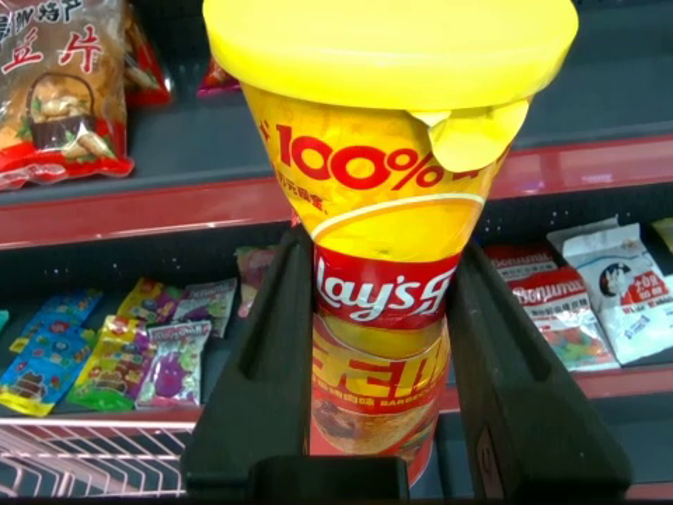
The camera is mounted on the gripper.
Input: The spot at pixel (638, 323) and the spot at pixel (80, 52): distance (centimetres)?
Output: 81.7
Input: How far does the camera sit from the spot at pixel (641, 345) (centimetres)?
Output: 67.7
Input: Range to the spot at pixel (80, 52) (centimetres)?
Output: 44.4
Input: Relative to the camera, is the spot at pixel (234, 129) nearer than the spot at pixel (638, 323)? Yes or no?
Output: yes
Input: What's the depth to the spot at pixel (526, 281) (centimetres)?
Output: 75.2
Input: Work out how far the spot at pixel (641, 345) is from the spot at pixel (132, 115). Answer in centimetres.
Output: 77.7
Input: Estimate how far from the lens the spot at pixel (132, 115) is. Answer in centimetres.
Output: 52.1
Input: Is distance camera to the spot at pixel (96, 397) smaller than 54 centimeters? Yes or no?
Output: no
